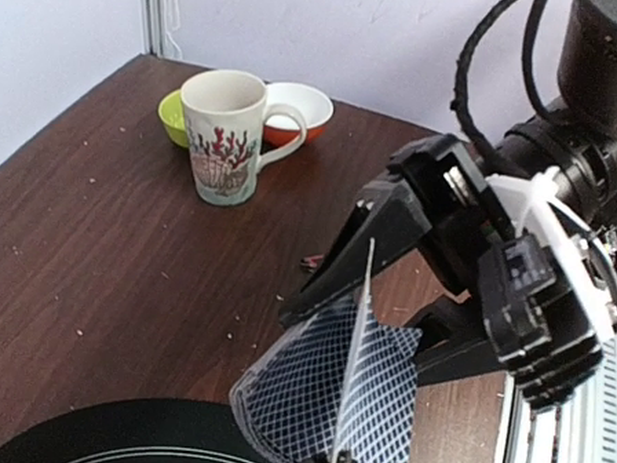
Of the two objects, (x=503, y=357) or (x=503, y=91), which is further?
(x=503, y=91)

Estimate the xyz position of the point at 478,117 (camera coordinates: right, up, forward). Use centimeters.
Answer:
(27.5, 18.5, 70.3)

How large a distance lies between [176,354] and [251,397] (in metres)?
0.28

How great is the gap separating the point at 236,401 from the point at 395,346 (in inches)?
2.81

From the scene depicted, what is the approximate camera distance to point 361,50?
723 millimetres

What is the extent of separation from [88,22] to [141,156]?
10.89 inches

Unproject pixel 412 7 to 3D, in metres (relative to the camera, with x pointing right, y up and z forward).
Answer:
(0.156, 0.342, 0.640)

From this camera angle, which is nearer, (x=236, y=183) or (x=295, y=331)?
(x=295, y=331)

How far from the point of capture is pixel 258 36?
2.549ft

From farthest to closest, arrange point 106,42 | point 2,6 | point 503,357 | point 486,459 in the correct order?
point 106,42, point 2,6, point 486,459, point 503,357

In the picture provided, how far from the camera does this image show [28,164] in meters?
0.57

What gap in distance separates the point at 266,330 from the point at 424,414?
0.558 ft

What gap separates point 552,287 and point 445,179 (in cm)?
7.9

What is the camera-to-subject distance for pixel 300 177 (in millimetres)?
594

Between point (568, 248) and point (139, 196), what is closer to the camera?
point (568, 248)

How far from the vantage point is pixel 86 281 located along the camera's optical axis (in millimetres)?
453

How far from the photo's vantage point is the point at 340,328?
193 millimetres

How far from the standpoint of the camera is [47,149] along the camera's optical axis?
590 millimetres

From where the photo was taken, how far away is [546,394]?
10.2 cm

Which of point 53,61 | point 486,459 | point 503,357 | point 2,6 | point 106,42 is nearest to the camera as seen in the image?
point 503,357

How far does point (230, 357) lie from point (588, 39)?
1.243 feet

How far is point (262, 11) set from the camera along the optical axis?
739 mm

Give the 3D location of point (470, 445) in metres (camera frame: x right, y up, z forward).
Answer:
(0.147, -0.195, 0.374)
